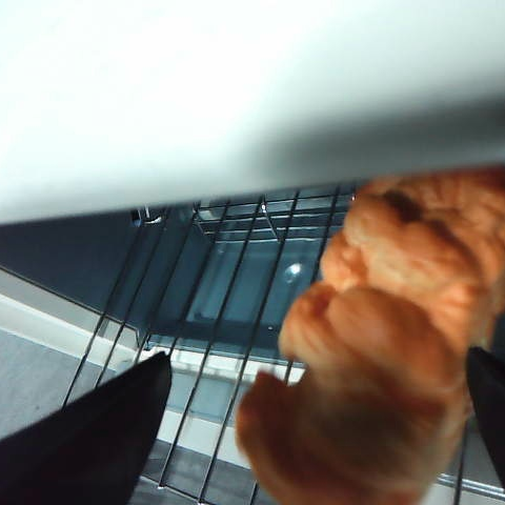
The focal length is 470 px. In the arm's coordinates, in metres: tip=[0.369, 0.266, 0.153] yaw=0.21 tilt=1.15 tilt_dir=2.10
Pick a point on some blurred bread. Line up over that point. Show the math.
Blurred bread: at (396, 337)
Where the gripper would land: (322, 364)
Error right in the picture ≈ 0.019 m
Error up in the picture ≈ 0.005 m
Picture right, in the arm's axes = (cos(yaw), sin(yaw)) = (cos(0.21), sin(0.21)) = (0.978, 0.208)
Picture up, in the arm's axes = (-sin(yaw), cos(yaw)) = (-0.208, 0.978)
Move = error right × picture right + error up × picture up = 0.019 × (0.978, 0.208) + 0.005 × (-0.208, 0.978) = (0.018, 0.009) m
New position = tip + move = (0.369, 0.266) + (0.018, 0.009) = (0.387, 0.275) m
Distance to move = √(0.018² + 0.009²) = 0.02012 m
Lined up before the move (within 0.02 m)? 0.02012 ≥ 0.02, so no
